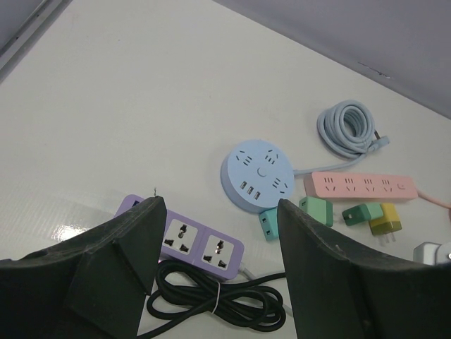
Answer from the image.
1. Is the claw left of the plug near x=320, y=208? Write 1 for yes and 0 for no.
1
2. Judging by the picture, is the gripper right of the round blue socket or left of it?
left
3. Is 39 centimeters of forward travel too little to carry the fingertips to the point where they line up with the round blue socket? Write 1 for yes and 0 for no.
0
